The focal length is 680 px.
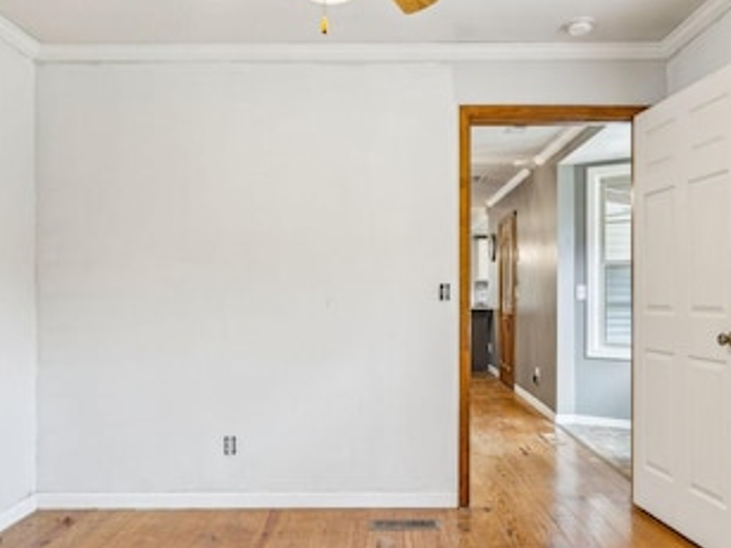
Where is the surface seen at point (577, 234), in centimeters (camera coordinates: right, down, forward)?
(180, -33, 567)

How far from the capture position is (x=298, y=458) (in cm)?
346

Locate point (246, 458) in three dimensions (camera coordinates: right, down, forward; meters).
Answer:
(-0.59, 0.93, 3.48)

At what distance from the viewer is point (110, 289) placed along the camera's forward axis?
3.53 m

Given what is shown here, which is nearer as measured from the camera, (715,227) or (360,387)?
(715,227)

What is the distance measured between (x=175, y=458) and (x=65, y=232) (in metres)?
1.27

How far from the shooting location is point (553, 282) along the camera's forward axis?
580 centimetres

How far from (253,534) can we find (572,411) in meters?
3.29

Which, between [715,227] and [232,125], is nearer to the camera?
[715,227]

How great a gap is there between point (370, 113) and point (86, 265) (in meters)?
1.63

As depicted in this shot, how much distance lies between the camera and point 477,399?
6.82m

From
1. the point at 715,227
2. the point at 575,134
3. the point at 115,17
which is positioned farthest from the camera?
the point at 575,134

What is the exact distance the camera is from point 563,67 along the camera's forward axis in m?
3.43

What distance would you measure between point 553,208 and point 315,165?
9.91 ft

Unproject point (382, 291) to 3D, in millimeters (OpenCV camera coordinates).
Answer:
(93, 93, 3472)

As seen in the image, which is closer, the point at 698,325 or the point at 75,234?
the point at 698,325

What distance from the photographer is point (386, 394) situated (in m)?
3.46

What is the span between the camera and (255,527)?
3.19 m

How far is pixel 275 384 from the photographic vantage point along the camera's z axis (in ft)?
11.4

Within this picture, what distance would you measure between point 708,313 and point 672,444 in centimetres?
66

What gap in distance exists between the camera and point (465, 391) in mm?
3420

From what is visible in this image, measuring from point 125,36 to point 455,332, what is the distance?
219 cm

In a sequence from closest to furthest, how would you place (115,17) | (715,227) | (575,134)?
(715,227) < (115,17) < (575,134)
